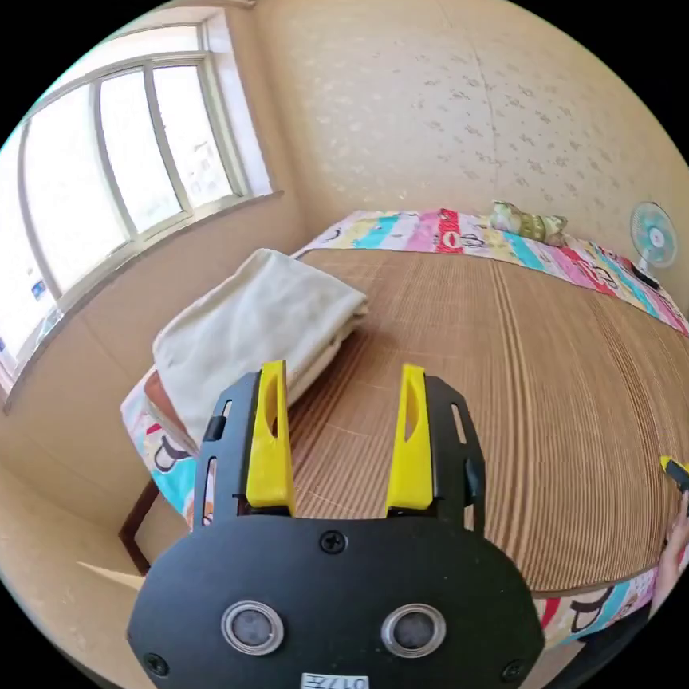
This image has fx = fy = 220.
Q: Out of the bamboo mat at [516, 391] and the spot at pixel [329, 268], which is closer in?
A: bamboo mat at [516, 391]
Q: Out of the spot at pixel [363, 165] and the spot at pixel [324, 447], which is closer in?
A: spot at pixel [324, 447]
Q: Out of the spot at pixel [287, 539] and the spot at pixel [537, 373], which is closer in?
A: spot at pixel [287, 539]
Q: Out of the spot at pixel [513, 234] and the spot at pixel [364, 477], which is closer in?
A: spot at pixel [364, 477]
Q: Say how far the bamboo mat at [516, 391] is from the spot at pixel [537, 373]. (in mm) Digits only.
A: 70
